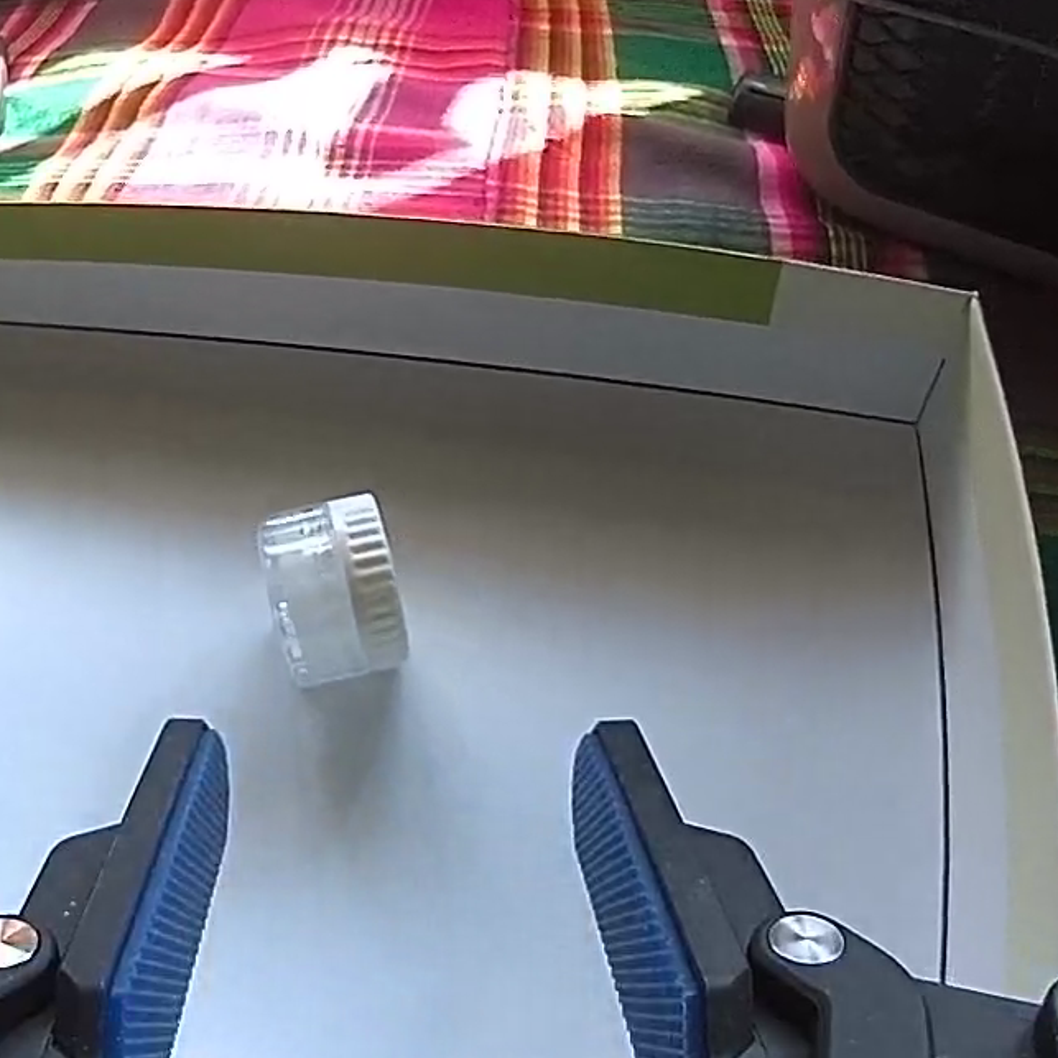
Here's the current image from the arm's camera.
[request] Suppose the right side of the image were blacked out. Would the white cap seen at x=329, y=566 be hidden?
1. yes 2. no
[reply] 2. no
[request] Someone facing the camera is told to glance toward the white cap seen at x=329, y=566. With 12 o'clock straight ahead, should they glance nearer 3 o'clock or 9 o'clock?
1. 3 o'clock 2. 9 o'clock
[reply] 1. 3 o'clock
